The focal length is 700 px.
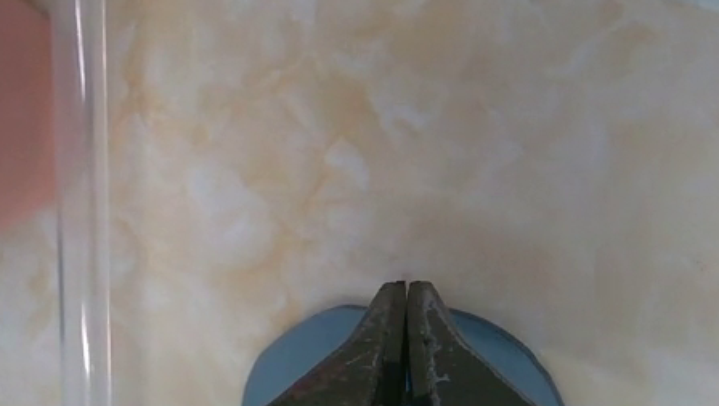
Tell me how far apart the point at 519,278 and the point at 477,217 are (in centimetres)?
1.6

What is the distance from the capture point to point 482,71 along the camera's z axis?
5.67 inches

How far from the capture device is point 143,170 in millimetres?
185

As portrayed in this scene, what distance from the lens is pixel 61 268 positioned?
0.20 m

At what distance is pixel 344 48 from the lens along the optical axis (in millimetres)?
157

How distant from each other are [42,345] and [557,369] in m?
0.15

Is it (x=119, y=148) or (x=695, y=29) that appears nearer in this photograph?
(x=695, y=29)

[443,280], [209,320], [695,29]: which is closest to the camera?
[695,29]

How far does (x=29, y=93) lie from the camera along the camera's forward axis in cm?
16.6

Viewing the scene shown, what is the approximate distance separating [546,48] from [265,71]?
0.07 metres

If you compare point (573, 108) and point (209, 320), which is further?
point (209, 320)

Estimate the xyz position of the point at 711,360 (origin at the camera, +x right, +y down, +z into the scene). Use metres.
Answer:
(0.071, 0.032, 0.132)

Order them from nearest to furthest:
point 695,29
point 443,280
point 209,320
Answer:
point 695,29 < point 443,280 < point 209,320

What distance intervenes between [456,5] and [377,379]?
0.09 metres

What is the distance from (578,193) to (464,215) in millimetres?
25

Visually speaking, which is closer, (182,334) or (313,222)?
(313,222)

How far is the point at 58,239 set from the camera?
7.87 inches

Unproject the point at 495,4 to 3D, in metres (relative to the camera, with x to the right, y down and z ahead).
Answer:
(0.028, -0.041, 0.141)

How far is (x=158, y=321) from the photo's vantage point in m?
0.19

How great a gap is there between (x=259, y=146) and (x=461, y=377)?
0.09 metres

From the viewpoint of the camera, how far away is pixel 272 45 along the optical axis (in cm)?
16.4

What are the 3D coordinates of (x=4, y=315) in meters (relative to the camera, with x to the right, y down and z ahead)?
(-0.103, 0.033, 0.213)

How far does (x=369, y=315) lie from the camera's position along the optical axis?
0.12m
